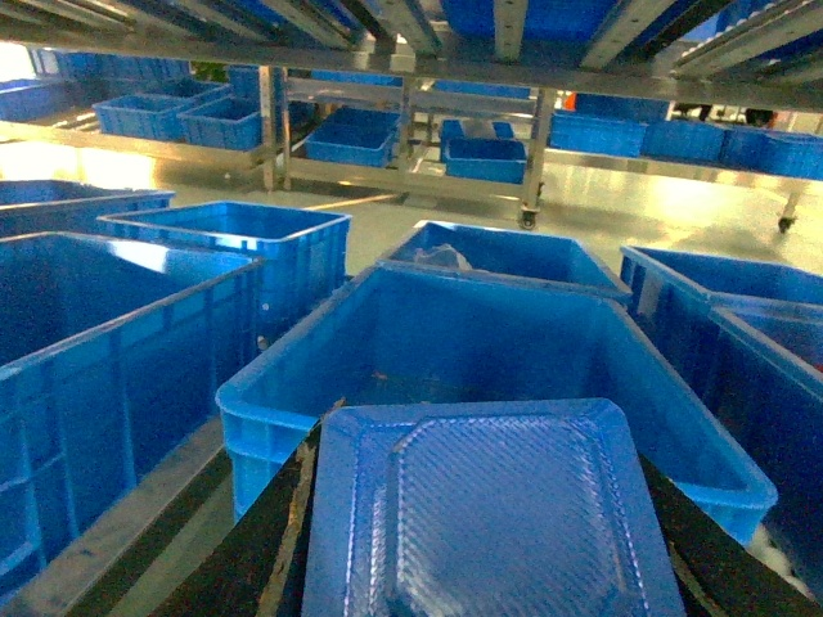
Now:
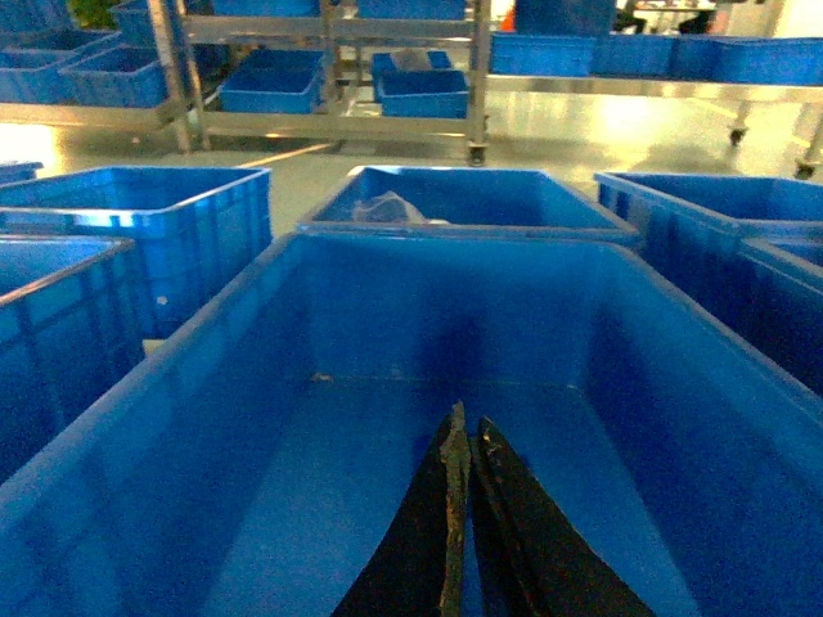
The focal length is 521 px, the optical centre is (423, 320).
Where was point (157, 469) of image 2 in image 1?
[297, 388]
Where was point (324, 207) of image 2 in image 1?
[396, 250]
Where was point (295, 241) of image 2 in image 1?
[375, 272]
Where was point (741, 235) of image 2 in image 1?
[711, 304]
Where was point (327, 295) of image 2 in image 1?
[392, 314]
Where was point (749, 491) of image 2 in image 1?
[655, 455]
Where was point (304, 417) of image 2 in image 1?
[365, 400]
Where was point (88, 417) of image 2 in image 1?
[274, 347]
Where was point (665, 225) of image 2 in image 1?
[666, 293]
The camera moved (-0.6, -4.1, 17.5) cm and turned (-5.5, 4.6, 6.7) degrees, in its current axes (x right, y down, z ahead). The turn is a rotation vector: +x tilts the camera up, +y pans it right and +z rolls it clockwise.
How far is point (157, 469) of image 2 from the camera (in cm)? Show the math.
Match in image 1: (297, 388)
Lens distortion: small
With the camera's turn undone = (297, 388) rotated by (5.5, -4.6, -6.7) degrees = (259, 355)
Shift in y = 355 - 469 = -114 px
Pixels from centre = 355 - 320 = 35 px
Depth = (focal length * move down - pixels from centre * move ahead) / shift = (521 * (-4.1) - 35 * 17.5) / (-114) = (-2136.1 - 612.5) / (-114) = -2748.6 / (-114) = 24.1 cm
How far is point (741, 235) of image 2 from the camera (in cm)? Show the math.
Match in image 1: (711, 304)
Lens distortion: small
With the camera's turn undone = (711, 304) rotated by (5.5, -4.6, -6.7) degrees = (655, 225)
Shift in x = 655 - 741 = -86 px
Pixels from centre = 655 - 423 = 232 px
Depth = (focal length * move right - pixels from centre * move ahead) / shift = (521 * (-0.6) - 232 * 17.5) / (-86) = (-312.6 - 4060) / (-86) = -4372.6 / (-86) = 50.8 cm
